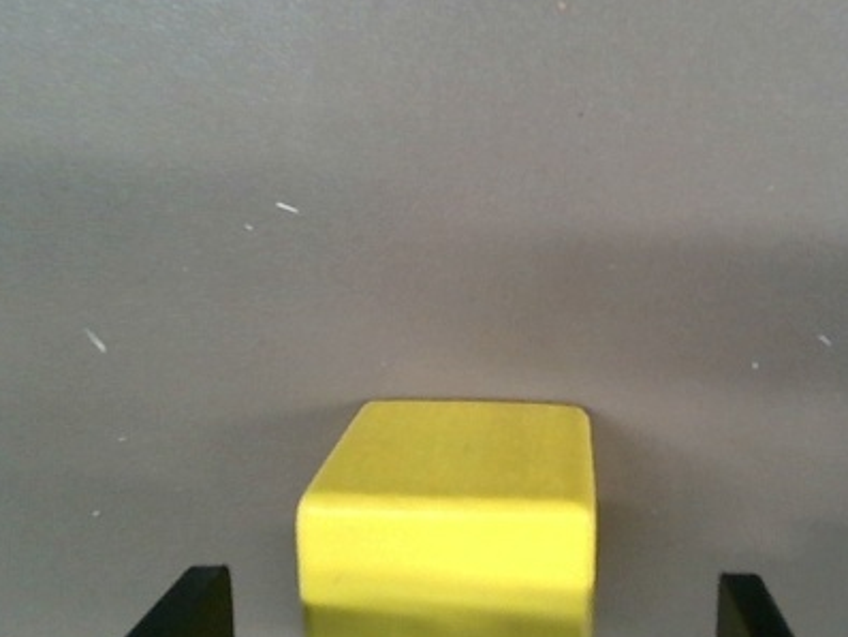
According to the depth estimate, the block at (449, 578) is 0.14 m from the camera.
